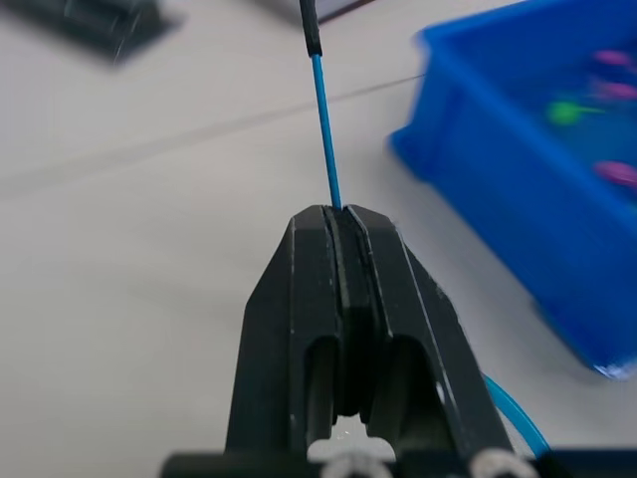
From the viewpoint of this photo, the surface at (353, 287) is 6.3 cm away.
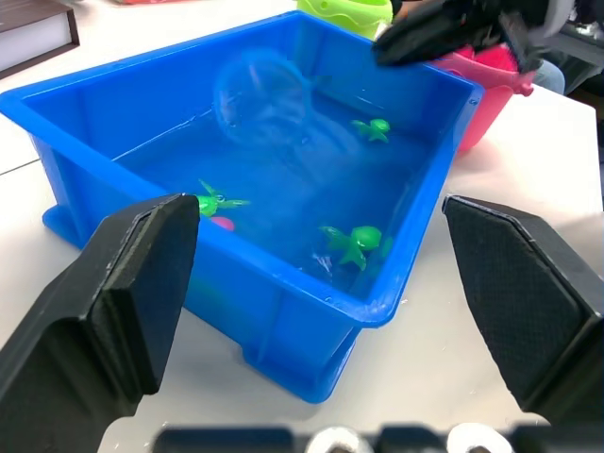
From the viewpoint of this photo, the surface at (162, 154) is 26.0 cm away.
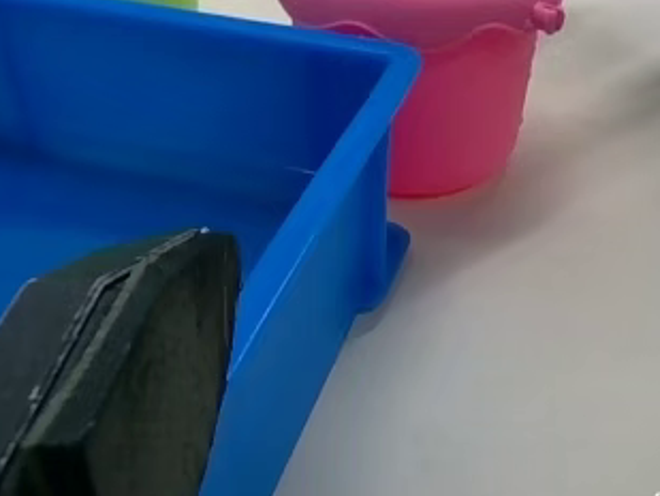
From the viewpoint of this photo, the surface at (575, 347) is 27.9 cm away.
